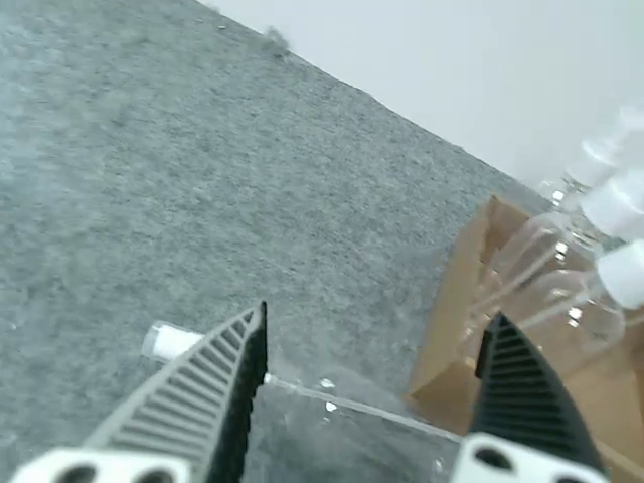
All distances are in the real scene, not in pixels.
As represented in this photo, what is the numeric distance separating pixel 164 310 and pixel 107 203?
66 millimetres

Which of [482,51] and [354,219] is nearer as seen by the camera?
[354,219]

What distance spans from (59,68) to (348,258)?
0.20 meters

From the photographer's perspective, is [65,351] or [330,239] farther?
[330,239]

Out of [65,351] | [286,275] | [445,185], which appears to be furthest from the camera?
[445,185]

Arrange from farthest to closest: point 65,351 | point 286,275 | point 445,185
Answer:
point 445,185, point 286,275, point 65,351

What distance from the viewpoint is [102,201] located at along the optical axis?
22.6 cm

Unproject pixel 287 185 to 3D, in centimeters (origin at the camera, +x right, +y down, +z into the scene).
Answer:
(-1.9, -3.5, 27.1)

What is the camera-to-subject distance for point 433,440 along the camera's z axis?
21.1 centimetres

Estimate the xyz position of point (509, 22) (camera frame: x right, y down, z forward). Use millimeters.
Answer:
(158, -184, 379)

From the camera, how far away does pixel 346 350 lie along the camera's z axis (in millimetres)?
221

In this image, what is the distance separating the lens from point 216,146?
0.887 feet

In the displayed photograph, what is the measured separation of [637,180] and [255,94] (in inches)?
9.00

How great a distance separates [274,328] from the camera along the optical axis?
21.6 centimetres

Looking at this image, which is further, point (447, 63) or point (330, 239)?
point (447, 63)

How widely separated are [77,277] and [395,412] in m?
0.16

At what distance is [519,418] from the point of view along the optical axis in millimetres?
81

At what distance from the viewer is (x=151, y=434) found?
0.264ft

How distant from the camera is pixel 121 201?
0.23m

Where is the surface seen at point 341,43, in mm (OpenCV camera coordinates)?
(21, -191, 432)

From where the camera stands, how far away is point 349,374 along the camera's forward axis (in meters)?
0.21

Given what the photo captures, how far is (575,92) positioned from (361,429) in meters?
0.35

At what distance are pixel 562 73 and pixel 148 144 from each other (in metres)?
0.34
